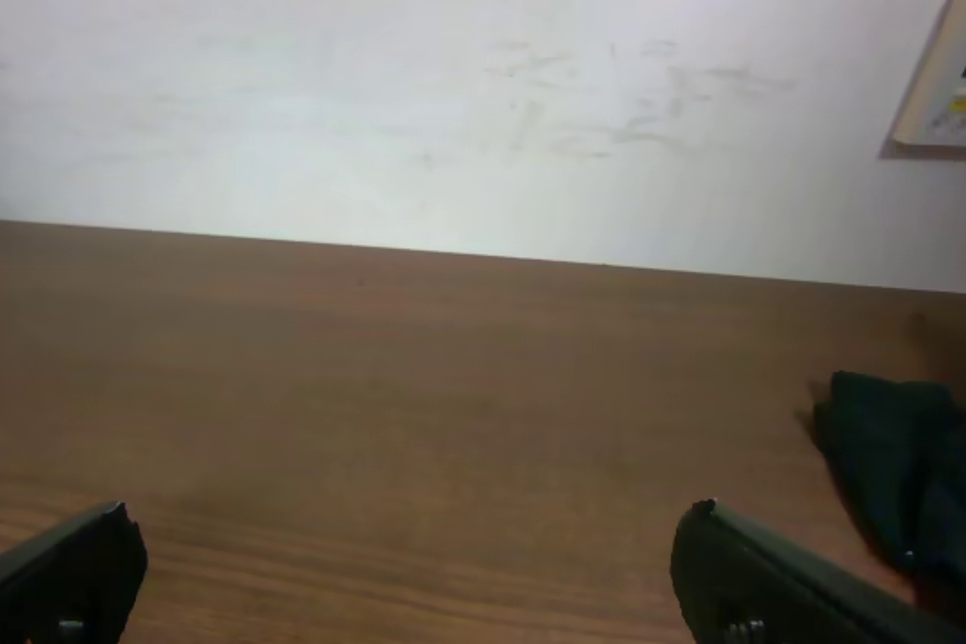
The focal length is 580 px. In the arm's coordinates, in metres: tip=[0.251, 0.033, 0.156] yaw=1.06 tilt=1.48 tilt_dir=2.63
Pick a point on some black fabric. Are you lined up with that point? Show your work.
Black fabric: pixel (897, 435)
Where the gripper would land, going straight down: below the image
Error right in the image ≈ 0.289 m
Error up in the image ≈ 0.196 m
Image right, in the arm's axes = (cos(yaw), sin(yaw)) = (cos(1.06), sin(1.06)) = (0.489, 0.872)
Image up, in the arm's axes = (-sin(yaw), cos(yaw)) = (-0.872, 0.489)
Move = error right × image right + error up × image up = 0.289 × (0.489, 0.872) + 0.196 × (-0.872, 0.489) = (-0.030, 0.348) m
Goal = tip + move = (0.251, 0.033) + (-0.030, 0.348) = (0.221, 0.381) m
Distance to move = √((-0.030)² + 0.348²) = 0.349 m
Lined up (within 0.02 m)? 0.349 ≥ 0.02, so no
